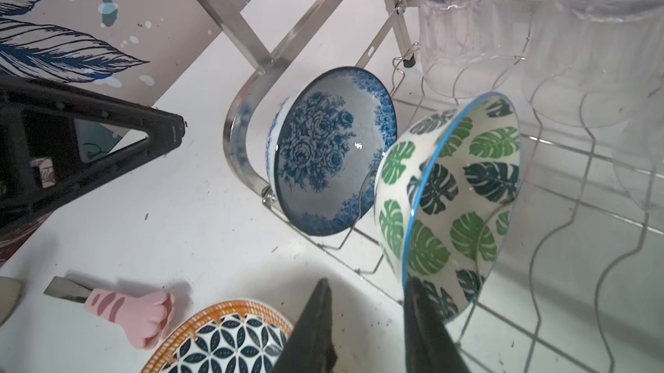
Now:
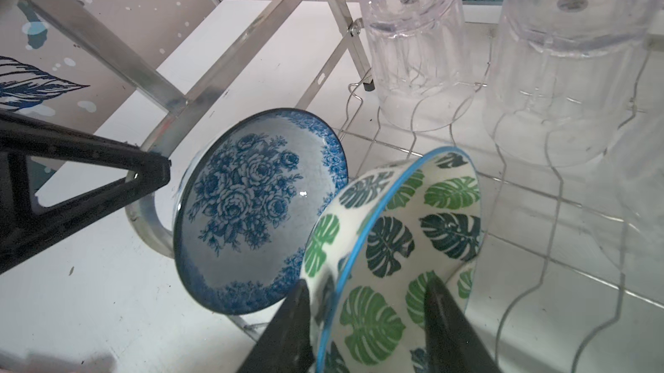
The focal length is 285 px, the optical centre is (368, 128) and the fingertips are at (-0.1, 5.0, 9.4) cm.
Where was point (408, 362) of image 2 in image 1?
[454, 278]
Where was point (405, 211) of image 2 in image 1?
[451, 160]
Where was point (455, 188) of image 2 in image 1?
[499, 138]
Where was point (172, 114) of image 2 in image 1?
[261, 70]
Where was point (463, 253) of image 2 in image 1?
[502, 197]
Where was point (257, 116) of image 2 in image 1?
[329, 74]
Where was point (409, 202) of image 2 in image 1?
[455, 152]
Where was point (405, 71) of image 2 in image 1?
[452, 41]
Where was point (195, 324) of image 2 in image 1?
[257, 260]
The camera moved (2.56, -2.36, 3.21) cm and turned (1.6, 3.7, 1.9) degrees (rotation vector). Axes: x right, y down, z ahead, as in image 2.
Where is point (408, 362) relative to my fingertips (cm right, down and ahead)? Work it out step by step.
Same point in image 1: (454, 278)
Lens distortion: small
Without the rotation = (454, 278) rotated by (-1.6, -3.7, -1.9) degrees = (440, 283)
Disparity in y = 283 - 362 = -79 px
Pixels from centre = 283 - 128 = 155 px
Depth = (focal length * move down - pixels from centre * move ahead) / disparity = (285 * (-2.36) - 155 * 3.21) / (-79) = (-672.6 - 497.55) / (-79) = -1170.15 / (-79) = 14.8 cm
Right of the camera ≈ 2.1 cm
Down from the camera ≈ 11.4 cm
From the fingertips = (right, down, depth) - fingertips = (2.1, 11.4, 14.8) - (-0.1, 5.0, 9.4) = (2.2, 6.4, 5.4) cm
Would the fingertips close on that exact spot? no
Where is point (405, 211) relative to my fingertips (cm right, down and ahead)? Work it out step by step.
Same point in image 1: (451, 160)
Lens distortion: small
Without the rotation = (451, 160) rotated by (-1.6, -3.7, -1.9) degrees = (433, 165)
Disparity in y = 165 - 211 = -46 px
Pixels from centre = 165 - 128 = 37 px
Depth = (focal length * move down - pixels from centre * move ahead) / disparity = (285 * (-2.36) - 37 * 3.21) / (-46) = (-672.6 - 118.77) / (-46) = -791.37 / (-46) = 17.2 cm
Right of the camera ≈ 2.2 cm
Down from the camera ≈ 4.7 cm
From the fingertips = (right, down, depth) - fingertips = (2.2, 4.7, 17.2) - (-0.1, 5.0, 9.4) = (2.3, -0.3, 7.8) cm
Would the fingertips close on that exact spot? no
